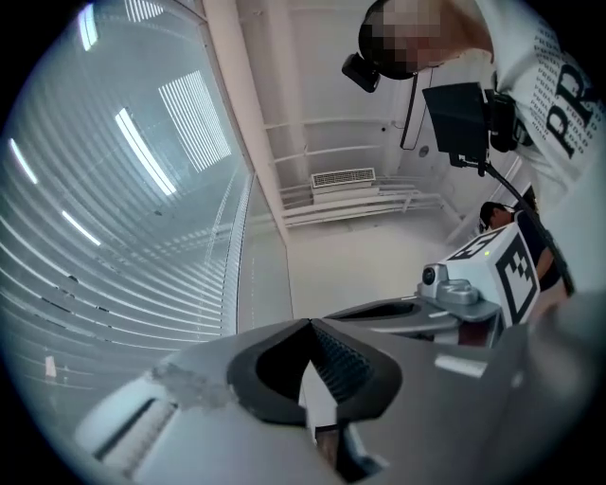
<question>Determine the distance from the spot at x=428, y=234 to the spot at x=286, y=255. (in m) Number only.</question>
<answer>2.719</answer>
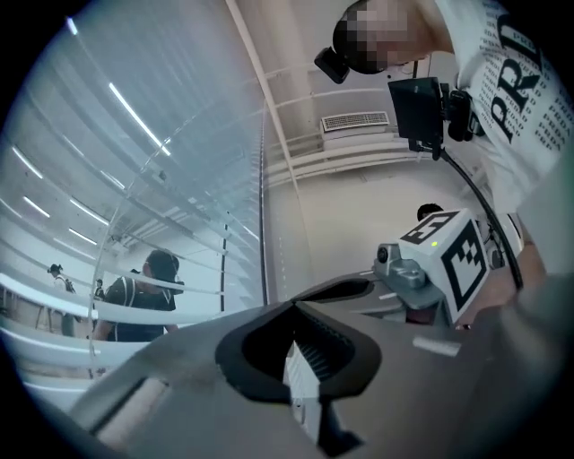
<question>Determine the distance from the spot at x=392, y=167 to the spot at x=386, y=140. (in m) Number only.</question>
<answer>0.735</answer>
